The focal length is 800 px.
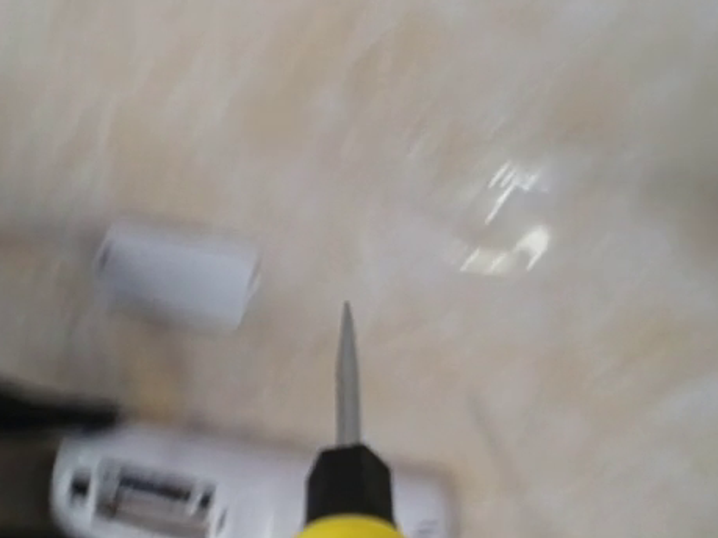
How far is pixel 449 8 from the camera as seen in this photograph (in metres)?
0.263

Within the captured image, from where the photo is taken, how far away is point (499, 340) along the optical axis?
24.8 cm

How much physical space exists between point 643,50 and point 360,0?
0.324 ft

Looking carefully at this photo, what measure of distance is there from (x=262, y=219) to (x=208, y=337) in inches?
1.80

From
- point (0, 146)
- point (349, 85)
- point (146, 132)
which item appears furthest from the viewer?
point (0, 146)

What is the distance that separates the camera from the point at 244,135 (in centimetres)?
28.2

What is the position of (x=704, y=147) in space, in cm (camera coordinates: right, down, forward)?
(10.7, -3.7, 23.4)

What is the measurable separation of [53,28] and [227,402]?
0.175 m

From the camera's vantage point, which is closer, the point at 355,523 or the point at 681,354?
the point at 355,523

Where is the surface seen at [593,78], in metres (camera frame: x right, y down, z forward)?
(0.075, -0.060, 0.246)

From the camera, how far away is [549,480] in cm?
23.9

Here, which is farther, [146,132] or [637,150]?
[146,132]

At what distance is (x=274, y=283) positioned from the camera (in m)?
0.273

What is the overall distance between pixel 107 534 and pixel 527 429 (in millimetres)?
147

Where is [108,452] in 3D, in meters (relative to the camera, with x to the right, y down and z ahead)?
(-0.087, 0.064, 0.266)

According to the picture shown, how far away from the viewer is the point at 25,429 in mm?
248

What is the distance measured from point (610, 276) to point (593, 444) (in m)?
0.052

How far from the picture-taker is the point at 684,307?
23.2 cm

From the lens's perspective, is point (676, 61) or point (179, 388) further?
point (179, 388)

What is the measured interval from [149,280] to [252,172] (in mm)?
54

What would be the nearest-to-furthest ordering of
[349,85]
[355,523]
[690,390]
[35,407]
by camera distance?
[355,523] → [690,390] → [35,407] → [349,85]

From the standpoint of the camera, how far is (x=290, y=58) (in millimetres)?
280

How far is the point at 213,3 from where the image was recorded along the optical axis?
292 mm
